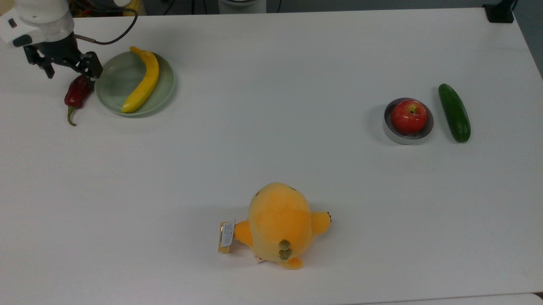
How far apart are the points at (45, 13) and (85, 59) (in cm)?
14.9
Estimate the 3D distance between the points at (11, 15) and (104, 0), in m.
0.18
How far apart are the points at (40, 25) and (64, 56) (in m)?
0.09
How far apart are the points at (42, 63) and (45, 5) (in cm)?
21.3
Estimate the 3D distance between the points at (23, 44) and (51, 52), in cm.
5.9
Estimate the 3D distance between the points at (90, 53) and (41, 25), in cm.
13.0
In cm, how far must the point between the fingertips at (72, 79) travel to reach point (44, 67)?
6.3
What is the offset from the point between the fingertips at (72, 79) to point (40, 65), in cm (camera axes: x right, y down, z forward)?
-4.1, -2.1, -5.3
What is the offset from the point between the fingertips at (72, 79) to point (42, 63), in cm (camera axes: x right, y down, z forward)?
-3.5, -2.3, -5.7
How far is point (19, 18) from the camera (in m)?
0.67
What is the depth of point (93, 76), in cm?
84.4
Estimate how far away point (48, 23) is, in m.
0.68
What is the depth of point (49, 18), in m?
0.67
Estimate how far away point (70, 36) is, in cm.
75.2
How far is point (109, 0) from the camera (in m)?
0.67
